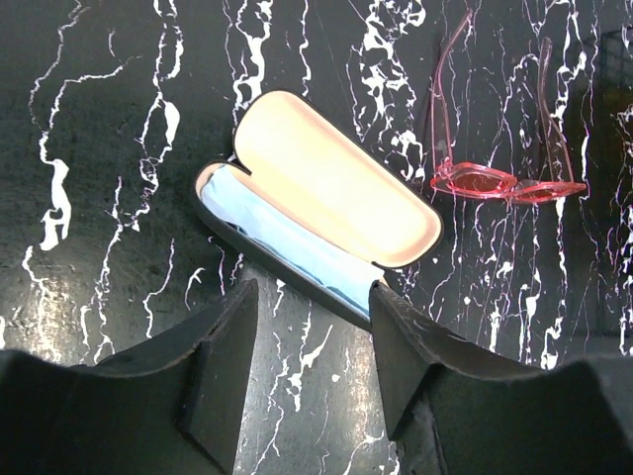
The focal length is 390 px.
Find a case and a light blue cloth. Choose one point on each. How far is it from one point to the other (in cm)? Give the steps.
Case: pixel (300, 163), depth ≈ 25.9 cm
Light blue cloth: pixel (337, 271), depth ≈ 24.7 cm
Offset across the image ≈ 7.5 cm
Depth offset = 25.9 − 24.7 = 1.2 cm
Distance = √(offset across the image² + depth offset²) = √(7.5² + 1.2²) = 7.6 cm
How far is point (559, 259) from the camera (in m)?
0.383
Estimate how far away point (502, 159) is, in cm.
35.8
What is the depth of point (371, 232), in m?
0.281
